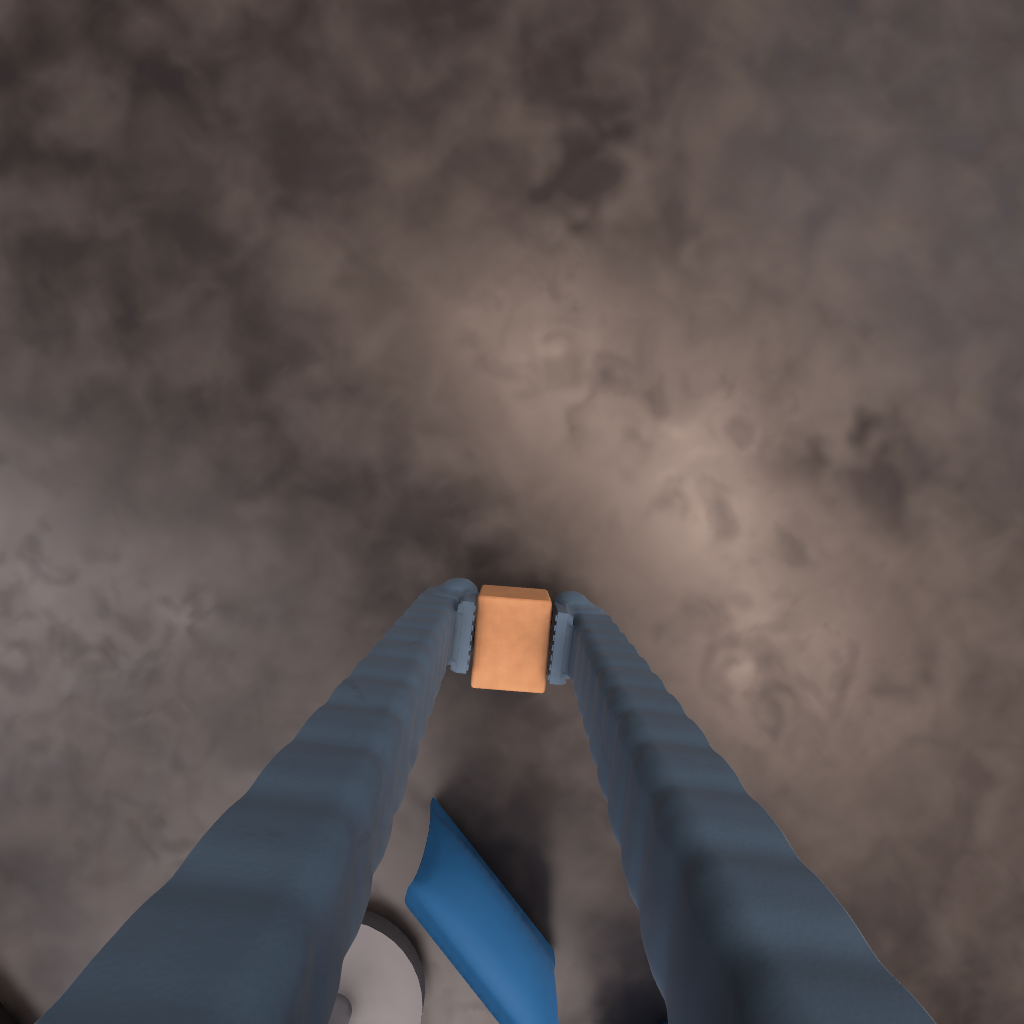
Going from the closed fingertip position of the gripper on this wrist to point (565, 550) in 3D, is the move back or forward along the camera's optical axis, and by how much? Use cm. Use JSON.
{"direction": "forward", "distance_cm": 3.8}

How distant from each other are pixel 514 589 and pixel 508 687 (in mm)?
55

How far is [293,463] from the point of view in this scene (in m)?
0.333

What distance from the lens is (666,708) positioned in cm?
15.1

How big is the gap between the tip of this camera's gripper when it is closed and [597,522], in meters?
0.091

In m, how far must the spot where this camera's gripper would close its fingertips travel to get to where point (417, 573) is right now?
0.078

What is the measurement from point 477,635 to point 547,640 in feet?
0.122

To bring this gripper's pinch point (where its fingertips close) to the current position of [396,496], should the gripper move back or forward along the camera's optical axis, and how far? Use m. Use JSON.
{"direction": "forward", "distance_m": 0.037}

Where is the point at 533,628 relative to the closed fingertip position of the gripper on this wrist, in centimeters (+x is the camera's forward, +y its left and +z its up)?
(-2.6, -1.1, 0.6)

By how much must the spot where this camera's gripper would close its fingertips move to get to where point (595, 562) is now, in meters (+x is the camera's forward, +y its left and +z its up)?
(0.038, -0.055, 0.034)

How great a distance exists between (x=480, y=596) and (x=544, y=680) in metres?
0.056

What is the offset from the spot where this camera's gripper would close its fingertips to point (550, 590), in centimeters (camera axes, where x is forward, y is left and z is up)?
(3.8, -2.5, 1.6)

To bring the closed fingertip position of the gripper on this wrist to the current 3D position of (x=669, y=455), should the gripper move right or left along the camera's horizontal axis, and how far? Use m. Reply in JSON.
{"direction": "right", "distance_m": 0.103}

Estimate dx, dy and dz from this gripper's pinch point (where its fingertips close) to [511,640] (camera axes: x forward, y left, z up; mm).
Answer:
(-26, 0, -1)

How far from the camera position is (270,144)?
0.331m

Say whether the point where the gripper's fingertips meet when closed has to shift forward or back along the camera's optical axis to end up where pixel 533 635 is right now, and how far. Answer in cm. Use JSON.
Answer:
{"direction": "back", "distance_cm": 2.6}

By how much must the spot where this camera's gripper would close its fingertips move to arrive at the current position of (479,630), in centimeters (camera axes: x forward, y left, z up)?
(-2.6, 1.7, 0.5)

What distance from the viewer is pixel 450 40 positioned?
1.084 ft

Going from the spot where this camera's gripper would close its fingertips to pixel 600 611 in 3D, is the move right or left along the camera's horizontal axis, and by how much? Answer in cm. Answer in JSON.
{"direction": "right", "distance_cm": 5.0}

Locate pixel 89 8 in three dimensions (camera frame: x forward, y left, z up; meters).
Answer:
(0.330, 0.274, 0.327)
